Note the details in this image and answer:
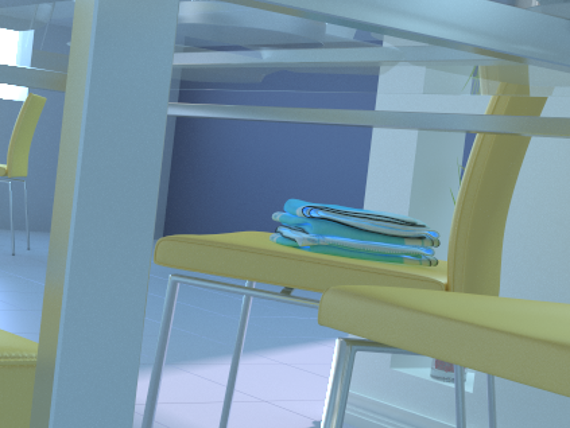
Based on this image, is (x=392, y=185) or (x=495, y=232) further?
(x=392, y=185)

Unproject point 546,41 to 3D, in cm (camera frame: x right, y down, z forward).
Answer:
(14, -9, 64)

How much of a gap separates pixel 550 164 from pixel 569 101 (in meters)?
0.11

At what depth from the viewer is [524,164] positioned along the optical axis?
209 centimetres

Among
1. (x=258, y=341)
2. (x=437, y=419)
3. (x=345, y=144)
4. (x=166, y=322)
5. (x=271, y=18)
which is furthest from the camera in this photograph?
(x=345, y=144)

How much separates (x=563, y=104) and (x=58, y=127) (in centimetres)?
491

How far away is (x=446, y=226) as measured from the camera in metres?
2.38

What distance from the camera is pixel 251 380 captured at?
2.74 meters

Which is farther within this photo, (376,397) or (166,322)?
(376,397)

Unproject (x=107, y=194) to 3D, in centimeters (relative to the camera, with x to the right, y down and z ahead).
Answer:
(-6, -1, 39)

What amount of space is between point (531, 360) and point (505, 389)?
3.93 feet

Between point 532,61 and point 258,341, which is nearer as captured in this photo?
point 532,61

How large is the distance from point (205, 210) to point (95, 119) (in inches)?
252

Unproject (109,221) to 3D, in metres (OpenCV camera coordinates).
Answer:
(-0.06, 0.00, 0.39)

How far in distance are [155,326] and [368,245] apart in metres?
1.89

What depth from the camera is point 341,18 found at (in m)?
0.55

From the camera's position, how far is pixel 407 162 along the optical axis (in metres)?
2.32

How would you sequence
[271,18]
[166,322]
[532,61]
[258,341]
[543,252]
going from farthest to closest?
[258,341] > [543,252] > [166,322] > [271,18] > [532,61]

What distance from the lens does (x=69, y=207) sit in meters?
0.38

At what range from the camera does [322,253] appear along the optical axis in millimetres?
1605

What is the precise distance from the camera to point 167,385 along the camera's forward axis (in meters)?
2.55

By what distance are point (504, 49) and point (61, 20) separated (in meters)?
0.42

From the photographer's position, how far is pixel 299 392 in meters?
2.66
